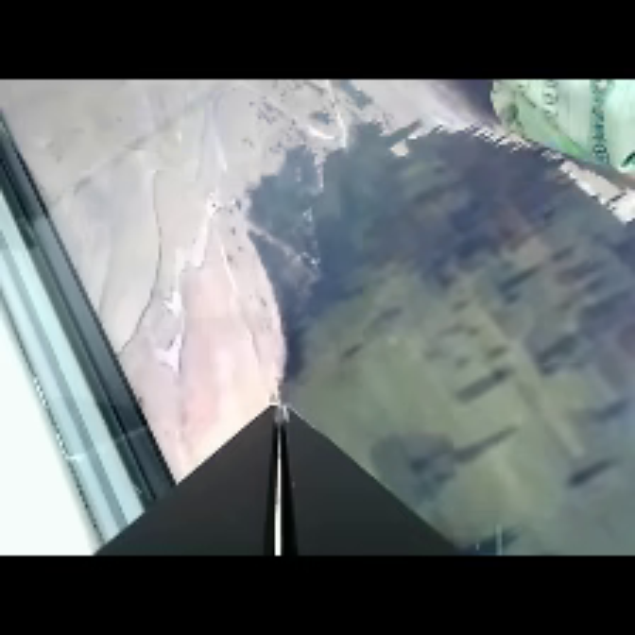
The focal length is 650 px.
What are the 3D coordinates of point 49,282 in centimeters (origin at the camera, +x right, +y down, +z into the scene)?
(-20.4, -6.3, 58.7)

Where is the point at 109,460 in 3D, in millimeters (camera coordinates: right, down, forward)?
(-133, 87, 518)

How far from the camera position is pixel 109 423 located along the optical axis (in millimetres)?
529

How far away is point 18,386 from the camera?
0.562 meters

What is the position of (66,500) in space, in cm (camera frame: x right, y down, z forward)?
(-16.6, 11.8, 51.7)

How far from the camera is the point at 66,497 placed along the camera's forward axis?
0.518 metres

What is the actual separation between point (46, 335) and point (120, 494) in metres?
0.163

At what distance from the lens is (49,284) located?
58.7cm

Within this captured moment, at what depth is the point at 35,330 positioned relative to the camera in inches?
22.70

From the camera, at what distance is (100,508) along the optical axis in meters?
0.506

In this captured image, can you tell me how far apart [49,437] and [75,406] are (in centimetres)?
3.3

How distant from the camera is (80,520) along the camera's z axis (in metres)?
0.509

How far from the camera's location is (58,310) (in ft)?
1.891

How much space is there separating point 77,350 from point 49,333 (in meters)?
0.035

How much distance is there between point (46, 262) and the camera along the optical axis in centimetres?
59.5
